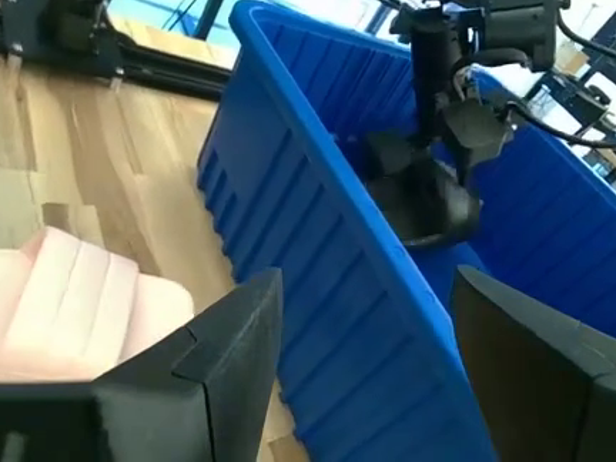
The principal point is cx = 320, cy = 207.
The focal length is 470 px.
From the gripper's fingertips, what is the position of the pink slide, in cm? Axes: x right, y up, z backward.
[-18.8, -4.7, -18.2]
